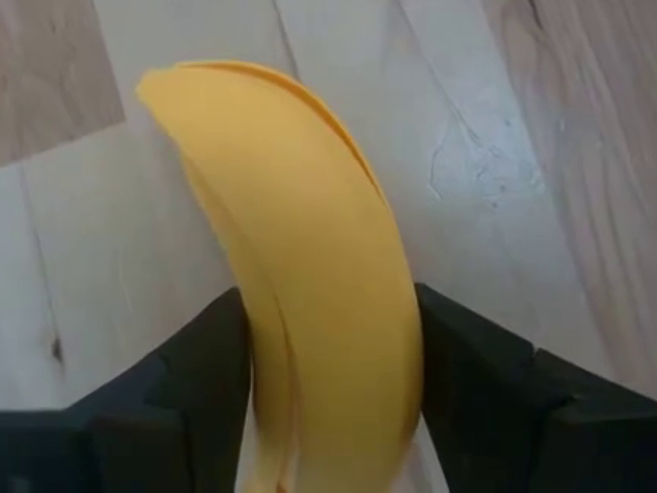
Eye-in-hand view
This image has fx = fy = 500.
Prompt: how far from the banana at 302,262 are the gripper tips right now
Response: approximately 26 millimetres

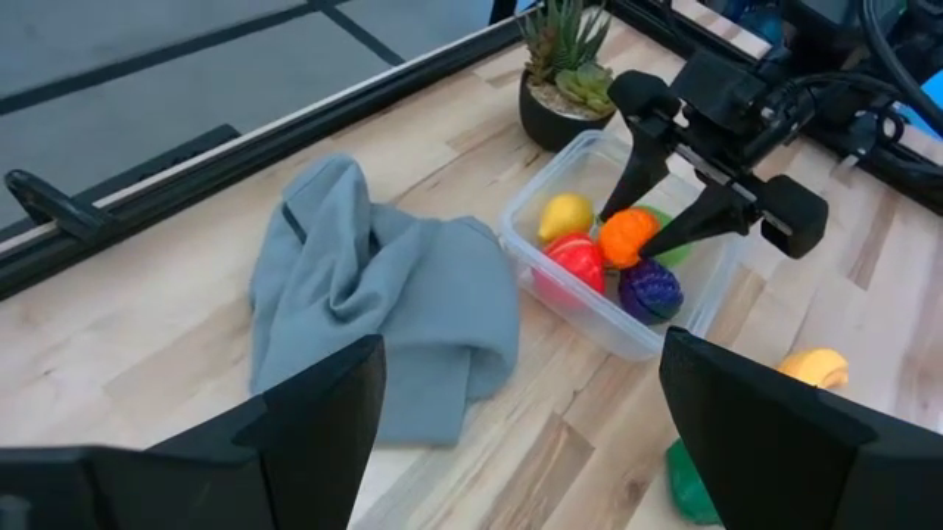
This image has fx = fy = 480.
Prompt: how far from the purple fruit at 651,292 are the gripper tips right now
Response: approximately 288 millimetres

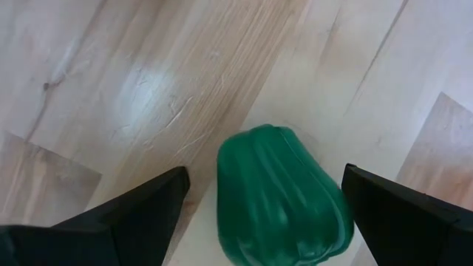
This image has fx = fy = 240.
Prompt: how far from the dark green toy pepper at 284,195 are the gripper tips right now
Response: approximately 28 millimetres

